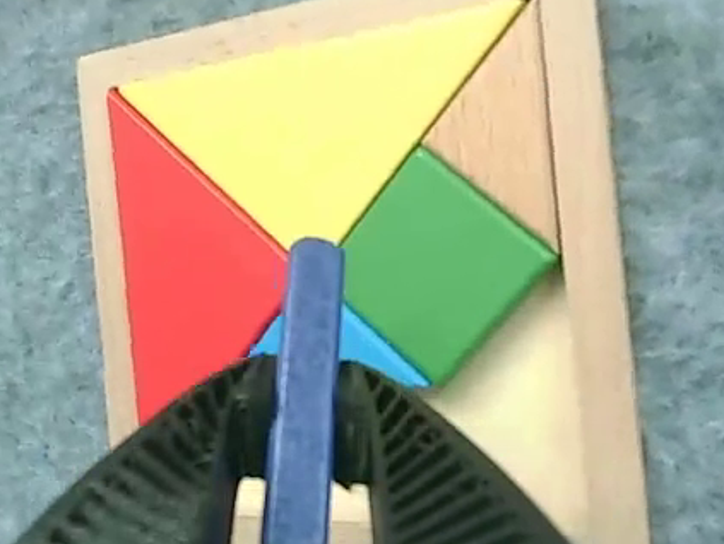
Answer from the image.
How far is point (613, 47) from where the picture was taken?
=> 14.5 cm
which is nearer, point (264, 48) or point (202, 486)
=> point (202, 486)
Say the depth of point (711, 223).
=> 14.2 cm
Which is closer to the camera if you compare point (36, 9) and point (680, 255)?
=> point (680, 255)
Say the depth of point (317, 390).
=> 11.7 cm
